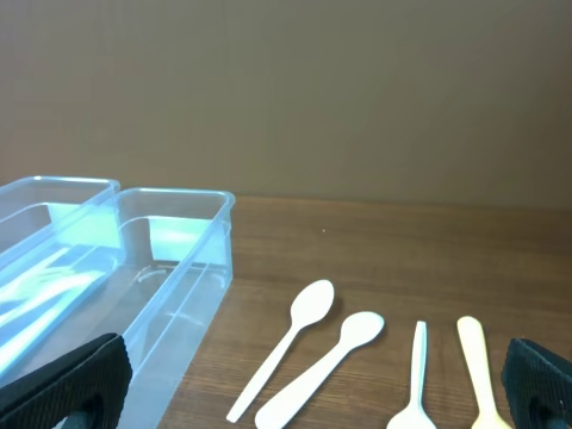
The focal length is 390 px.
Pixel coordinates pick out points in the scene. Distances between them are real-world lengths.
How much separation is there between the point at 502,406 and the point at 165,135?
583 mm

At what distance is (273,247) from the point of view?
50.6 cm

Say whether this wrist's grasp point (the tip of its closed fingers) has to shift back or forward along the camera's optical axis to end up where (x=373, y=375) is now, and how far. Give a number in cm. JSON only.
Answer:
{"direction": "forward", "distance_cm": 21.7}

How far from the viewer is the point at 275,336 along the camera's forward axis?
14.15 inches

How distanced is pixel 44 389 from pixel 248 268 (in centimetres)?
39.4

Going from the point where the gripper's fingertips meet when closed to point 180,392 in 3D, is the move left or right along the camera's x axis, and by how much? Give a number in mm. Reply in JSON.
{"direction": "left", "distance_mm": 89}

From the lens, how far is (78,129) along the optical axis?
2.204 ft

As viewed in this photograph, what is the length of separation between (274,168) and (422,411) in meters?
0.436

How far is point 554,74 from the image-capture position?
48.8cm

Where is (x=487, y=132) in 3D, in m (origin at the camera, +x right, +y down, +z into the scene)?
(0.295, -0.119, 0.540)

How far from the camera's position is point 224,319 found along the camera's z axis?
1.258 feet

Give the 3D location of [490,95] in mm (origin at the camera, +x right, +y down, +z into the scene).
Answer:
(286, -166, 517)

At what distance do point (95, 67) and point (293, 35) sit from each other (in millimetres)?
313

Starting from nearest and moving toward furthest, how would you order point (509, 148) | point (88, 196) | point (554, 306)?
point (554, 306)
point (88, 196)
point (509, 148)

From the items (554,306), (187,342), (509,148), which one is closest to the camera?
(187,342)

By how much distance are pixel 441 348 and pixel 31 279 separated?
0.442 m

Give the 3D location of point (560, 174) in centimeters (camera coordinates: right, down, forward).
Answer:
(41.3, -6.0, 54.6)

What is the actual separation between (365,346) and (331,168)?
33.3 centimetres

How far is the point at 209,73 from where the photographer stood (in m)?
0.583

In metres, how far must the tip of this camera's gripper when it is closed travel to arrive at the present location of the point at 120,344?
0.047

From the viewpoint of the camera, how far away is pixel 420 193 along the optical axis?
606mm

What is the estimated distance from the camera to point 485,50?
492 millimetres

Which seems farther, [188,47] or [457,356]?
[188,47]

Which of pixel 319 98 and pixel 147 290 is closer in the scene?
pixel 147 290

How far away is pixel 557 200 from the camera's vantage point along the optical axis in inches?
22.29

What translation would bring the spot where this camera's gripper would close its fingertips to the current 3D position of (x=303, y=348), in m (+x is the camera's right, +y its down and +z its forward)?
(0.009, 0.085, 0.249)
